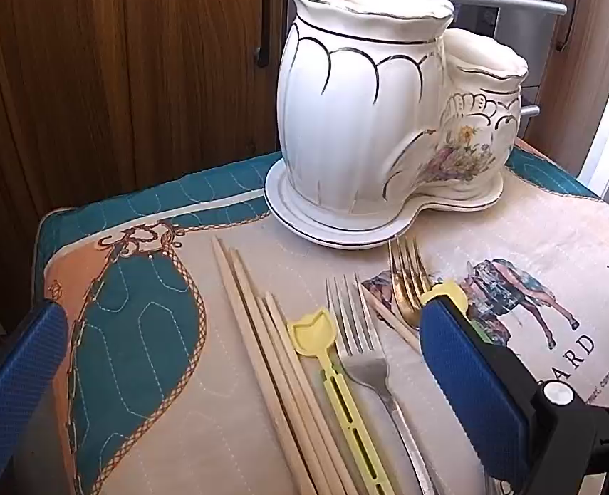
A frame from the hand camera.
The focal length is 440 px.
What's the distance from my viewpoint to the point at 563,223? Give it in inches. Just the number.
12.4

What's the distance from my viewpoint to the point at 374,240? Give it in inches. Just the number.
10.0

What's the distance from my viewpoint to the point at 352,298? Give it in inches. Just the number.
9.8

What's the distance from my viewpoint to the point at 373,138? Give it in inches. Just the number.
8.1

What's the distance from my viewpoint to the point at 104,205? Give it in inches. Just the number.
10.9

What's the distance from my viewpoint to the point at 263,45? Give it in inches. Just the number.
18.1

